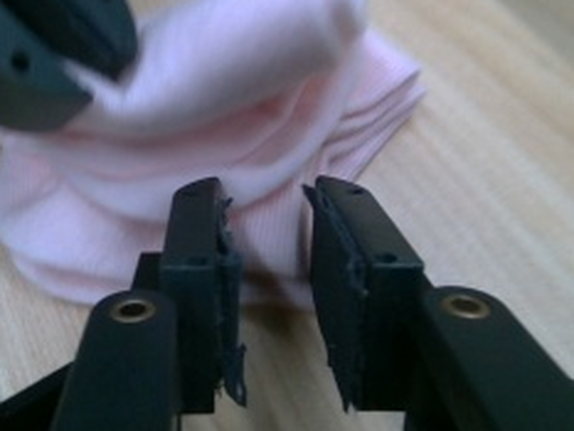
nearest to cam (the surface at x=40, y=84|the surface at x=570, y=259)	The surface at x=40, y=84.
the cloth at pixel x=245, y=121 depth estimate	10.2 centimeters.
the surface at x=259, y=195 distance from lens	10.0 centimeters.
